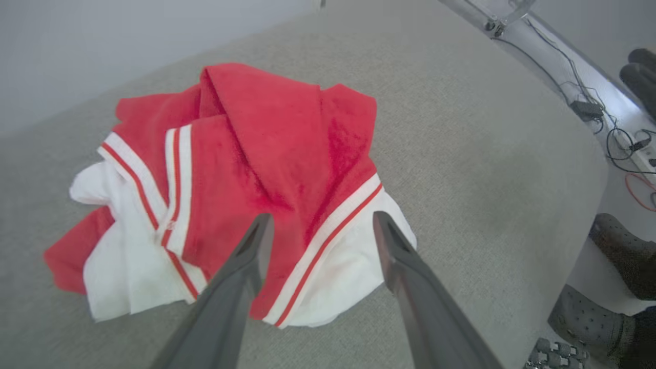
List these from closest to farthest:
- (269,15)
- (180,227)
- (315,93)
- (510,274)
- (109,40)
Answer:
(180,227), (315,93), (510,274), (109,40), (269,15)

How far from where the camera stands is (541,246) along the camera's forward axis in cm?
27.5

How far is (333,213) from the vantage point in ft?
0.604

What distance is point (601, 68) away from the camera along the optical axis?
3.585 ft

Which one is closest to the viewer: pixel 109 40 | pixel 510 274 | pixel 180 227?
pixel 180 227

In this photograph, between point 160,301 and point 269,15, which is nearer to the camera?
point 160,301

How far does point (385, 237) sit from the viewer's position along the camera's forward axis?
8.8 centimetres

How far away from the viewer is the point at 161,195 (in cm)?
15.4

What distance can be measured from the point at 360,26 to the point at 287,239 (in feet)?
1.139

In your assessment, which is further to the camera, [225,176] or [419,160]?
[419,160]

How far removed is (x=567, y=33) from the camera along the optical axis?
113.2 cm

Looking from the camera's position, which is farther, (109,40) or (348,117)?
(109,40)

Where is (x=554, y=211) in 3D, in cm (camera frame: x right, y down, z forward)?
(27.8, 4.3, 29.8)

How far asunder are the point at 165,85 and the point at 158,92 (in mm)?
14

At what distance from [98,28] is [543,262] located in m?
0.621

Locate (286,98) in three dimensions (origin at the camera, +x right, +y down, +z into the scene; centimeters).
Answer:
(-2.7, -5.3, 16.8)

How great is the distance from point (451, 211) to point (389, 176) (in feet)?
0.241

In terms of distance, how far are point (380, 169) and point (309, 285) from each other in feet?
0.437

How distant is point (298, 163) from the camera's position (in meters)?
0.165

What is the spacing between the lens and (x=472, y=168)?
0.289 metres

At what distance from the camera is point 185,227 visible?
0.144 meters

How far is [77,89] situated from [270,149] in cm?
39.7

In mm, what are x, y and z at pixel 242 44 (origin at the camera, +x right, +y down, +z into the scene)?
(-108, -168, 316)
